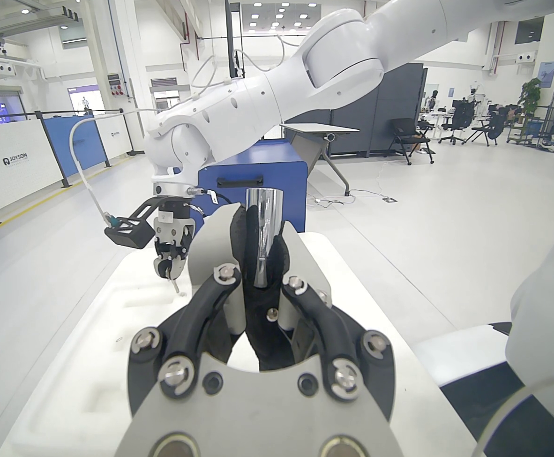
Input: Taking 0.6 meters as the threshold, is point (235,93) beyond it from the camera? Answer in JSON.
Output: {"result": false}
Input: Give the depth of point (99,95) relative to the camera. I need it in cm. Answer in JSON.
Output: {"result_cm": 460}
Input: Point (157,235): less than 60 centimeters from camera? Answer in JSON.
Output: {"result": true}
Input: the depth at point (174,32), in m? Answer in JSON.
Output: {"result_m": 5.43}
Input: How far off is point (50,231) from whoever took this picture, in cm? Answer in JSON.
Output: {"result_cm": 204}
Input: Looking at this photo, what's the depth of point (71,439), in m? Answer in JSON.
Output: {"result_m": 0.22}
